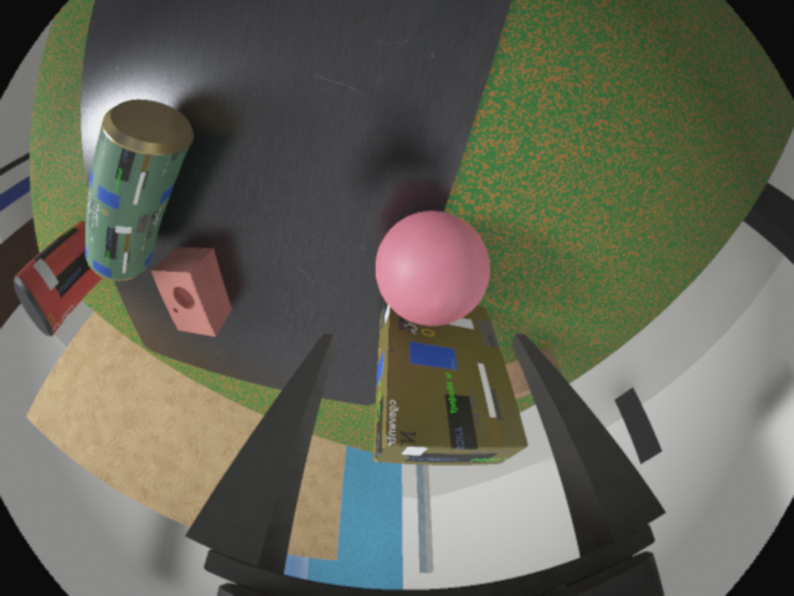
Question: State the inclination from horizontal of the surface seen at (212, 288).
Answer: 90 degrees.

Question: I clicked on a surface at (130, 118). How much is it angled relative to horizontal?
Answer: 90 degrees.

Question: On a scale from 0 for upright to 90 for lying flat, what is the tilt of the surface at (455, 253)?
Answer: 42 degrees.

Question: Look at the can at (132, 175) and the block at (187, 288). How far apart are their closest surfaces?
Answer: 9 millimeters.

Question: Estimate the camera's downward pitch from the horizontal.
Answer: 51 degrees.

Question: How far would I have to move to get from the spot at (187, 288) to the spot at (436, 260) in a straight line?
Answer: 179 millimeters.

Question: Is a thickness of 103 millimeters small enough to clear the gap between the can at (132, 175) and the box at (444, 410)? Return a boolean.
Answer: True

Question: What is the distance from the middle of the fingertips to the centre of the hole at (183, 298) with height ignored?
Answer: 180 millimeters.

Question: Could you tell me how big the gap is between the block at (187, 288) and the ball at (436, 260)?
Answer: 134 millimeters.

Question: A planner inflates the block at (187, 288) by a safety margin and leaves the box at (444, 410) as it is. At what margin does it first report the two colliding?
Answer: 140 millimeters.

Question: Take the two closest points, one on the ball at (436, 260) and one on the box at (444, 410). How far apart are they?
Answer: 10 millimeters.

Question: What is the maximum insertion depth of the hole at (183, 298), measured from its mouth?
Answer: 8 millimeters.

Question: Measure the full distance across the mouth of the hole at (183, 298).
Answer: 23 millimeters.

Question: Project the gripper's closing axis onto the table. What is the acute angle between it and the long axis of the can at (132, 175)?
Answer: 43 degrees.

